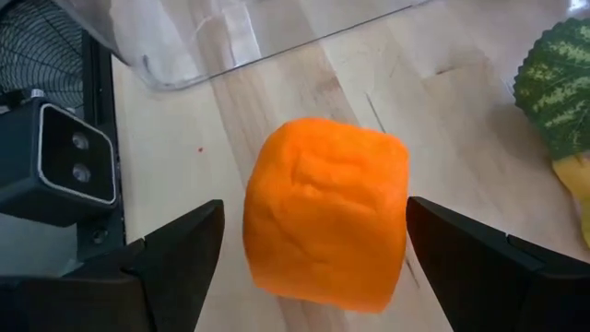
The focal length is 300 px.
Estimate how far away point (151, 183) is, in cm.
17.2
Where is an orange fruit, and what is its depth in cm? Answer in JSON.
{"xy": [324, 214], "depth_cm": 9.9}
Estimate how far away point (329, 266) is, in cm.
10.2
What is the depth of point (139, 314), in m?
0.06
